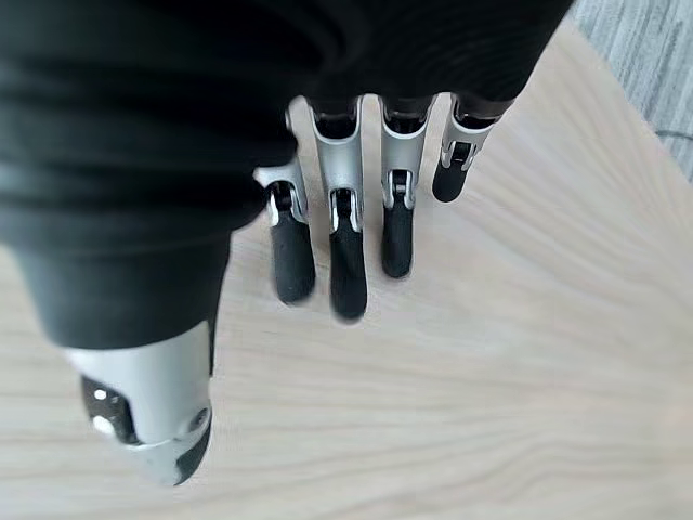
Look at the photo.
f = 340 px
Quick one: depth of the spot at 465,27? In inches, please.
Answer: The estimated depth of the spot at 465,27 from the camera is 2.5 inches.
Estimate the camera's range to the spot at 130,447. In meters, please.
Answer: In camera coordinates, the spot at 130,447 has a depth of 0.061 meters.
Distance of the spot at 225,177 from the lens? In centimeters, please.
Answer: The spot at 225,177 is at a depth of 5.4 centimeters.
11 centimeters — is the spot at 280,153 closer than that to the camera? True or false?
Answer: True.
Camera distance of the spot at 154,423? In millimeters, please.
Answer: In camera coordinates, the spot at 154,423 has a depth of 60 millimeters.
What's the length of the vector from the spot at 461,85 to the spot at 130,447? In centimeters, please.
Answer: A straight line from the spot at 461,85 to the spot at 130,447 would be 10.5 centimeters long.
